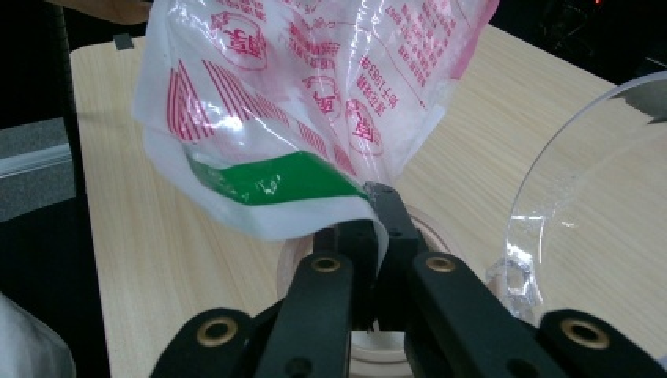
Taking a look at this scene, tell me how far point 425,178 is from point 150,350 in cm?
24.2

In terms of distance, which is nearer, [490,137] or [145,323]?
[145,323]

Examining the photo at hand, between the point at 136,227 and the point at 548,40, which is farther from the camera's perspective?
the point at 548,40

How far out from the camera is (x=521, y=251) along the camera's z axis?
0.13m

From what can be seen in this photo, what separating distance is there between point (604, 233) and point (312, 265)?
11.56 inches

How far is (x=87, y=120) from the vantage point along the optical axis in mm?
345

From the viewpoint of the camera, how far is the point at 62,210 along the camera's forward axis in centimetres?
37.4

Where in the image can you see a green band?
(271, 180)

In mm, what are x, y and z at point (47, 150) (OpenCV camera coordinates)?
(-928, -125, 1104)

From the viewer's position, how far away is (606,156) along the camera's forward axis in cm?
11.6

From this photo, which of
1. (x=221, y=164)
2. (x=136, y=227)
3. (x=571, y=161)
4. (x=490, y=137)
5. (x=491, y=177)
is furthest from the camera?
(x=490, y=137)

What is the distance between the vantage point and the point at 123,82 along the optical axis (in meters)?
0.40

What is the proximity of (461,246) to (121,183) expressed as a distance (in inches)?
11.11

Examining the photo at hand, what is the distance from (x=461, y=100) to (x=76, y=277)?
0.44m

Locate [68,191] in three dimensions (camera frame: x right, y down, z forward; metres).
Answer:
(-0.801, 0.008, 1.027)

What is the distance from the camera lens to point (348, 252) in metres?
0.08

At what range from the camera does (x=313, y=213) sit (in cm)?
8.2

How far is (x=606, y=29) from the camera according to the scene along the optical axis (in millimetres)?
1545
